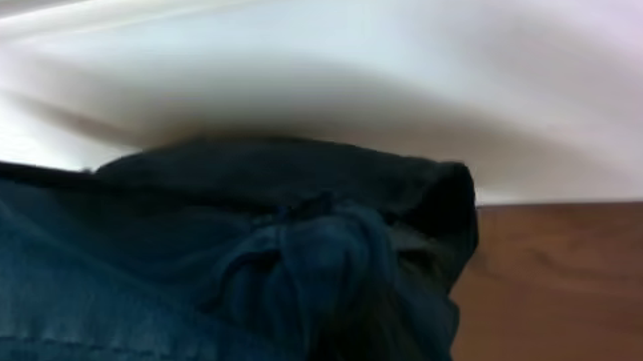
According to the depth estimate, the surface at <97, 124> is 51.8 centimetres from the camera.
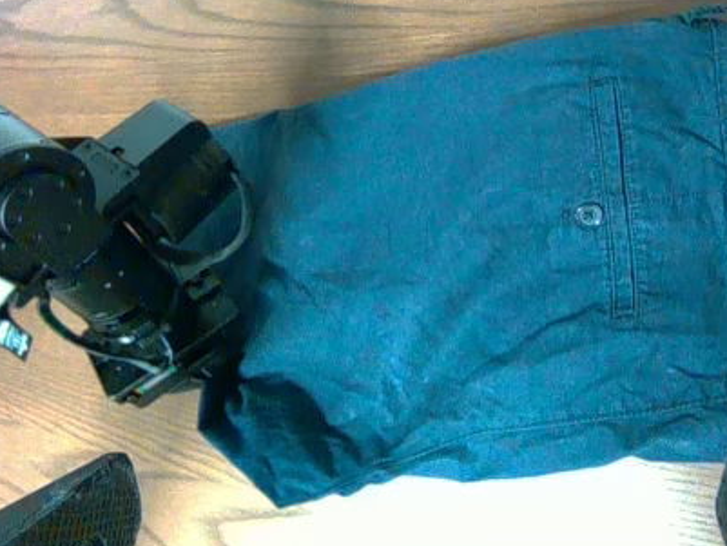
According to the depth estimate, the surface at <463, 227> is 38.2 centimetres from the camera.
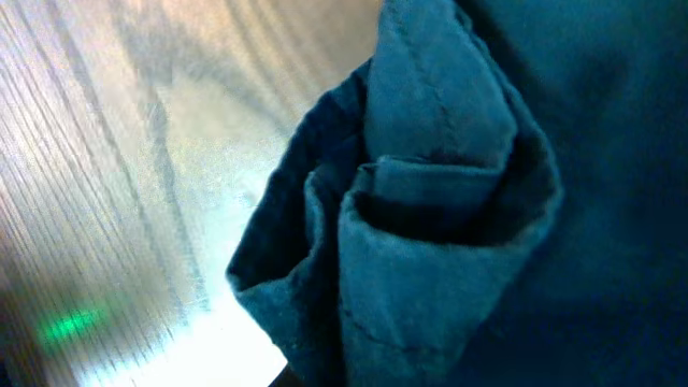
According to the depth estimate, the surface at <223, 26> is 14.3 centimetres from the camera.
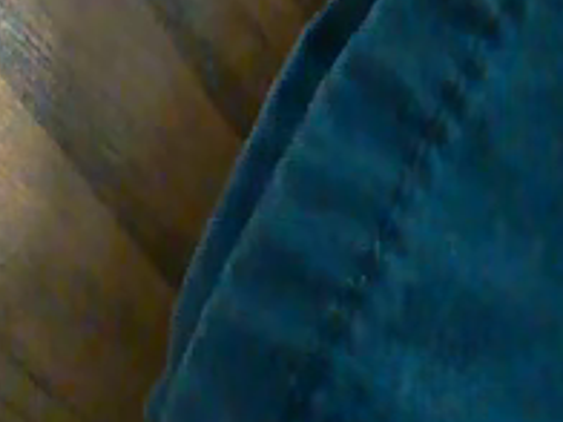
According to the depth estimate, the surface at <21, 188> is 8.7 centimetres from the camera.
